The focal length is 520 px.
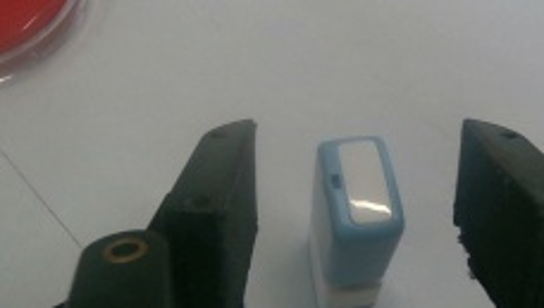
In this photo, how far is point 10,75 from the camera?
195 millimetres

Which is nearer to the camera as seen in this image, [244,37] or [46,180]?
[46,180]

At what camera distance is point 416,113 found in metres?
0.180

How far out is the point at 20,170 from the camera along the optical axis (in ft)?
0.580

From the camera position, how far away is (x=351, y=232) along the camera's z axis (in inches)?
3.96

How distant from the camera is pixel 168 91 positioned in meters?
0.189

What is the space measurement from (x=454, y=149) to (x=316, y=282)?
0.069 m

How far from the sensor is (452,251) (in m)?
0.156

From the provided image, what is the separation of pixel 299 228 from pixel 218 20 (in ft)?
0.300

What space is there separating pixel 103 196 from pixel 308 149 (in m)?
0.068

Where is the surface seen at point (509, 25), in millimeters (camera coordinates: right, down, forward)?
(95, -51, 198)

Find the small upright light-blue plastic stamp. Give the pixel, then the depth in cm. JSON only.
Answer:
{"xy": [354, 218], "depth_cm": 10.0}

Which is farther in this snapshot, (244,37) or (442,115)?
(244,37)

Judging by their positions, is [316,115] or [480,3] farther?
[480,3]

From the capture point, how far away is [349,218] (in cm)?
10.0

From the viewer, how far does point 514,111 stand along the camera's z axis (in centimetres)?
17.9

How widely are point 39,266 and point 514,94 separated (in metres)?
0.168

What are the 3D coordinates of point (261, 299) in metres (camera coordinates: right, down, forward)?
(-0.003, 0.042, 0.153)
